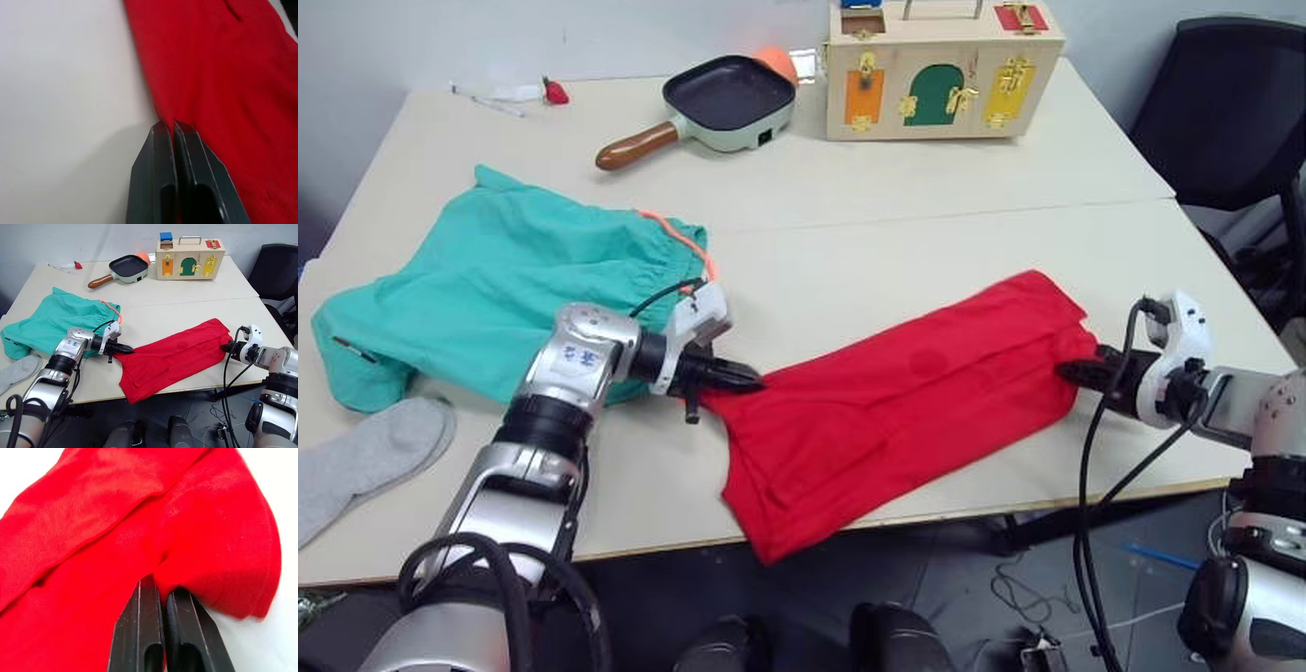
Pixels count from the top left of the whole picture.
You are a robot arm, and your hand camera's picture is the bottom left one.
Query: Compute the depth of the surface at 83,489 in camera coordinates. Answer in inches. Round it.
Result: around 5 inches
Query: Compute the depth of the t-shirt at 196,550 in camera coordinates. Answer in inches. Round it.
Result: around 3 inches
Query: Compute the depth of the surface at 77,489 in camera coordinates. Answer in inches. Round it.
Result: around 6 inches
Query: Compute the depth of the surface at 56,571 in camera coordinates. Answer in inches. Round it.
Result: around 5 inches
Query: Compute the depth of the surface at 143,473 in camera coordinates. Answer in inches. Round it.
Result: around 5 inches
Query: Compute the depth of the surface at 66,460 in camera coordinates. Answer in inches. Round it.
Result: around 6 inches
